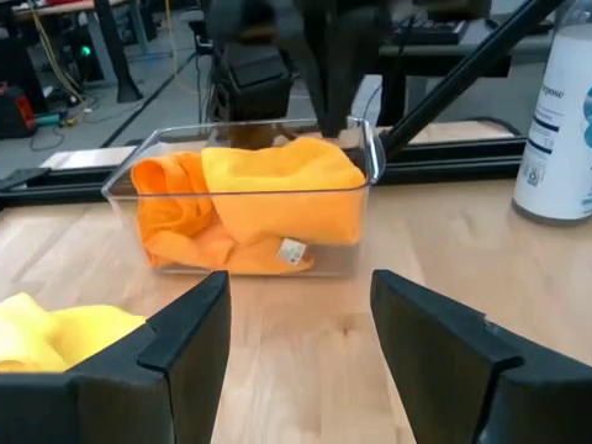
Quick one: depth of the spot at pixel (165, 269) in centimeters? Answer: 39.8 cm
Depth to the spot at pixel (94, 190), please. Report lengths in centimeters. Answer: 52.3 cm
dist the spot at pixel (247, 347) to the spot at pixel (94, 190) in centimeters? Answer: 34.2 cm
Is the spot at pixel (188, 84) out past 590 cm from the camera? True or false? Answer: false
